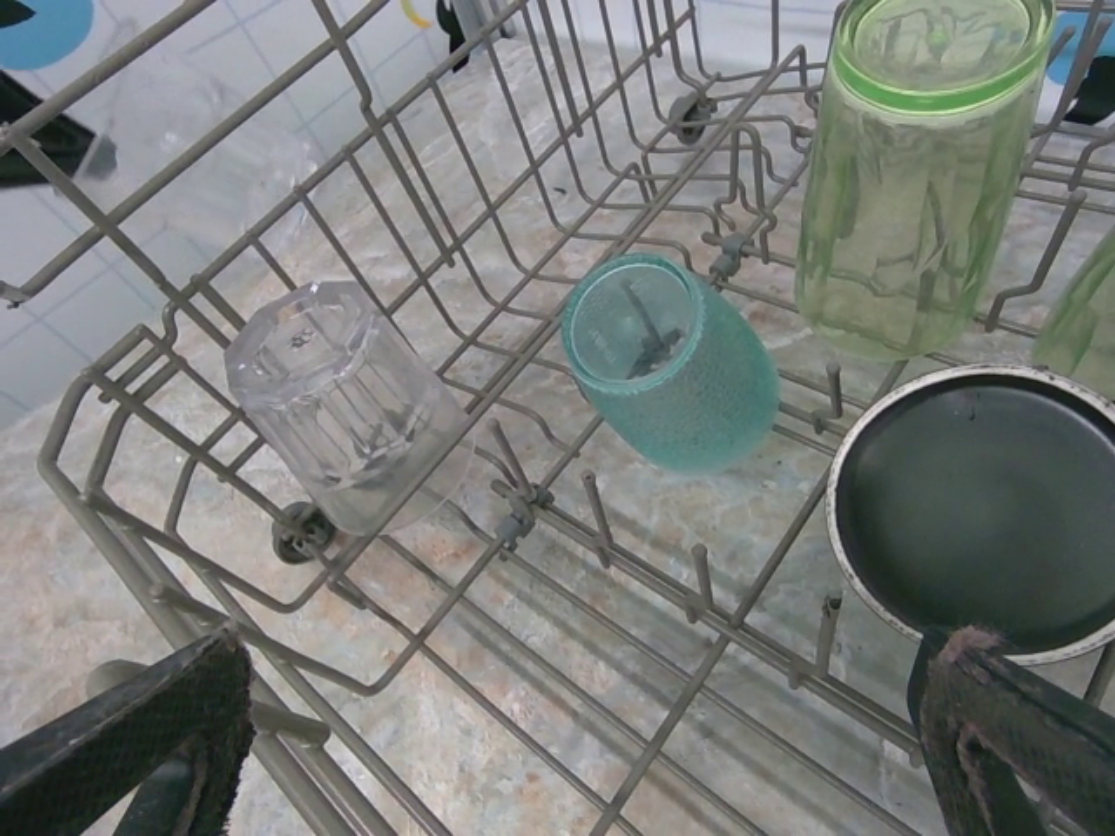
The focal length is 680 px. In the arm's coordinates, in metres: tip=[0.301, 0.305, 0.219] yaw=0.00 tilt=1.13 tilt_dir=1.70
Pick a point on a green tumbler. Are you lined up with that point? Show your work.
Green tumbler: pixel (915, 157)
Where the gripper would land if lowered vertically: below the picture
Gap right in the picture ≈ 0.100 m
Gap up in the picture ≈ 0.174 m
Picture right, in the arm's axes = (cos(yaw), sin(yaw)) = (cos(0.00), sin(0.00)) = (1.000, 0.000)
Picture up, in the arm's axes = (-sin(yaw), cos(yaw)) = (0.000, 1.000)
Move = gap right · picture right + gap up · picture up = 0.100 · (1.000, 0.000) + 0.174 · (0.000, 1.000) = (0.100, 0.174) m
Target = tip + move = (0.301, 0.305) + (0.100, 0.174) = (0.401, 0.479) m
Distance to move = √(0.100² + 0.174²) = 0.201 m
Lined up (within 0.02 m)? 0.201 ≥ 0.02, so no
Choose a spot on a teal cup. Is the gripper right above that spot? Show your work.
Teal cup: pixel (673, 357)
Where the gripper would land if lowered vertically: below the picture
Gap right in the picture ≈ 0.012 m
Gap up in the picture ≈ 0.132 m
Picture right, in the arm's axes = (cos(yaw), sin(yaw)) = (cos(0.00), sin(0.00)) = (1.000, 0.000)
Picture up, in the arm's axes = (-sin(yaw), cos(yaw)) = (0.000, 1.000)
Move = gap right · picture right + gap up · picture up = 0.012 · (1.000, 0.000) + 0.132 · (0.000, 1.000) = (0.012, 0.132) m
Target = tip + move = (0.301, 0.305) + (0.012, 0.132) = (0.313, 0.437) m
Distance to move = √(0.012² + 0.132²) = 0.133 m
Lined up (within 0.02 m)? 0.133 ≥ 0.02, so no
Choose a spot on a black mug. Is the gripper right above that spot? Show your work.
Black mug: pixel (976, 507)
Where the gripper would land if lowered vertically: below the picture
Gap right in the picture ≈ 0.087 m
Gap up in the picture ≈ 0.063 m
Picture right, in the arm's axes = (cos(yaw), sin(yaw)) = (cos(0.00), sin(0.00)) = (1.000, 0.000)
Picture up, in the arm's axes = (-sin(yaw), cos(yaw)) = (0.000, 1.000)
Move = gap right · picture right + gap up · picture up = 0.087 · (1.000, 0.000) + 0.063 · (0.000, 1.000) = (0.087, 0.063) m
Target = tip + move = (0.301, 0.305) + (0.087, 0.063) = (0.388, 0.368) m
Distance to move = √(0.087² + 0.063²) = 0.107 m
Lined up (within 0.02 m)? 0.107 ≥ 0.02, so no
